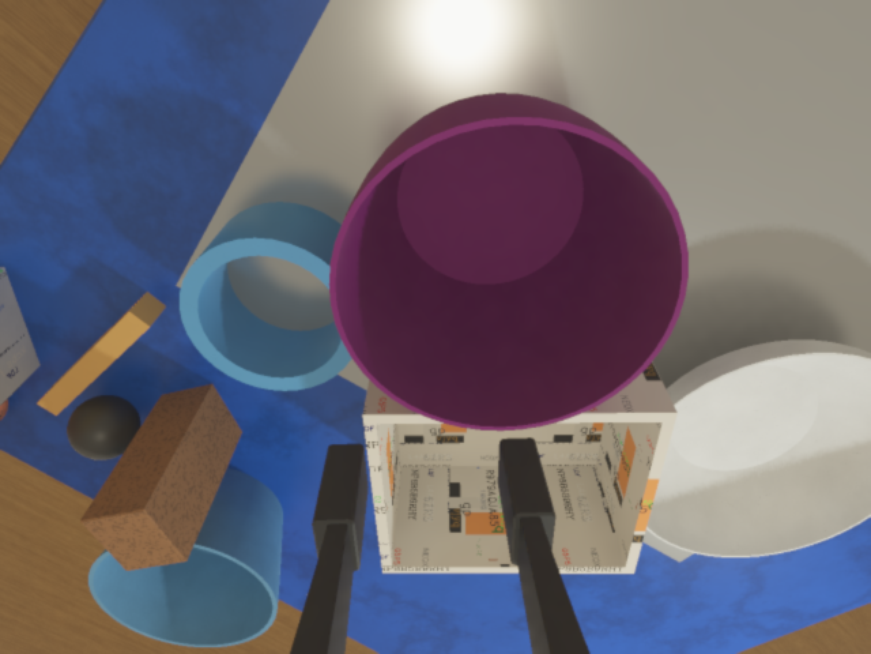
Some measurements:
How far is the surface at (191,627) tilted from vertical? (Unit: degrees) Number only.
9
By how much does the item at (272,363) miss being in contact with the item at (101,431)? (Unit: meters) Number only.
0.10
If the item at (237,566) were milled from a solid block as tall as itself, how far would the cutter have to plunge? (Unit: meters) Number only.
0.07
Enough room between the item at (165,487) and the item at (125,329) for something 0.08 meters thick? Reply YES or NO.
NO
